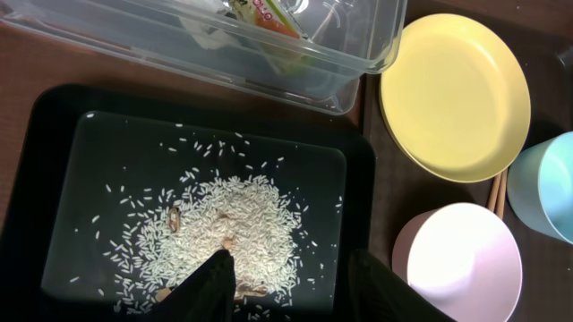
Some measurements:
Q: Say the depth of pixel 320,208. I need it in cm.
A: ~28.3cm.
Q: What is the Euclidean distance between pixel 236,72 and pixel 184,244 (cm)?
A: ~16.3cm.
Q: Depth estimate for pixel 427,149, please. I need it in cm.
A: ~31.3cm.
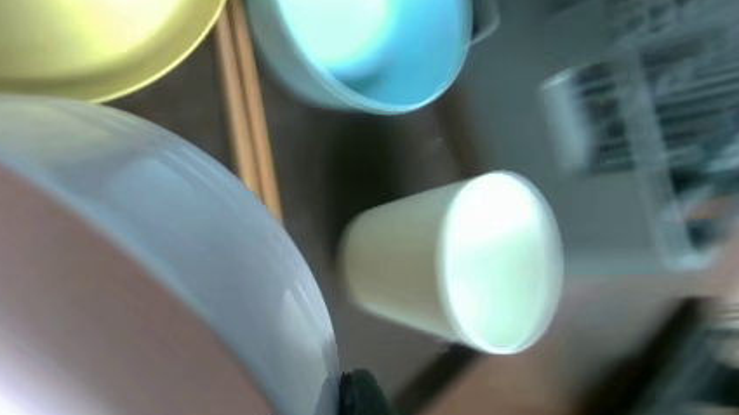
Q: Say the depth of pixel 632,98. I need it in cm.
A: ~30.4cm.
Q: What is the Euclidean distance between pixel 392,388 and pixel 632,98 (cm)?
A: ~20.0cm.
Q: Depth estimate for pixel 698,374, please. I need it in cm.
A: ~49.1cm.
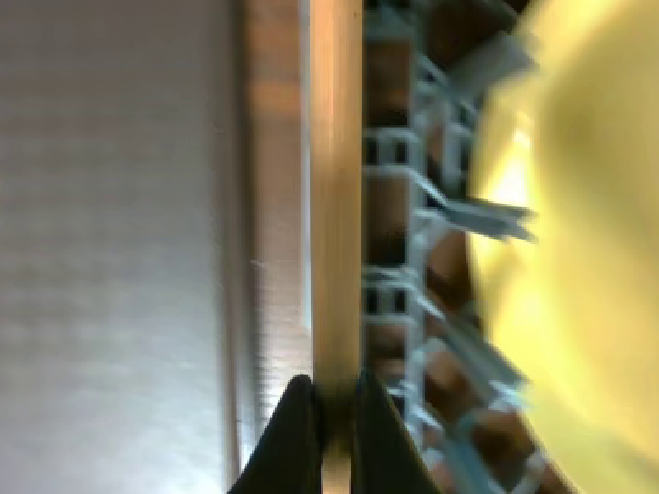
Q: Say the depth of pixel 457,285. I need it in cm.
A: ~25.3cm.
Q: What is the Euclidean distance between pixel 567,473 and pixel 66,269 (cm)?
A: ~22.6cm.
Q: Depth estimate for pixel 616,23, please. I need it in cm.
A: ~17.6cm.
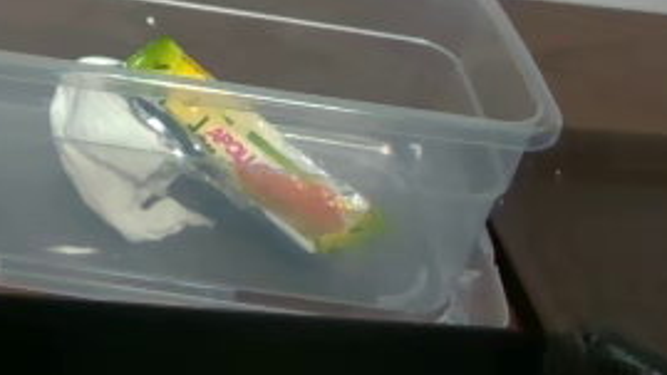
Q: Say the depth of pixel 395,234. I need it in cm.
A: ~31.8cm.
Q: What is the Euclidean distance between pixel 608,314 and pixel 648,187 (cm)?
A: ~11.3cm.
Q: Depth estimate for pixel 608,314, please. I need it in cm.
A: ~37.4cm.
